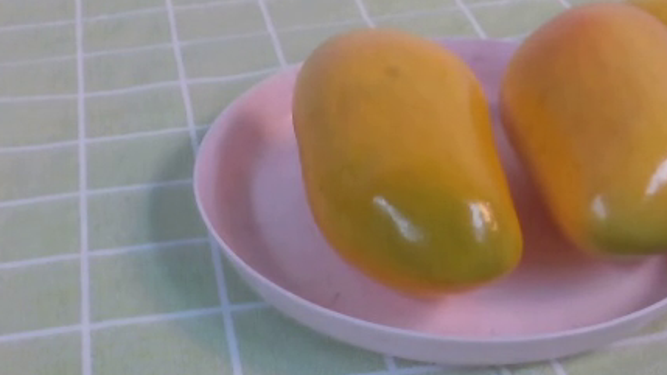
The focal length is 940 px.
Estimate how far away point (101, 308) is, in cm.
33.0
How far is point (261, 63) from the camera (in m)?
0.455
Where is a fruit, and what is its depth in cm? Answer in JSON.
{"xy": [409, 198], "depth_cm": 27.9}
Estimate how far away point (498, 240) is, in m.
0.277
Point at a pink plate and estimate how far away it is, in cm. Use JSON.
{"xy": [565, 305], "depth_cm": 30.7}
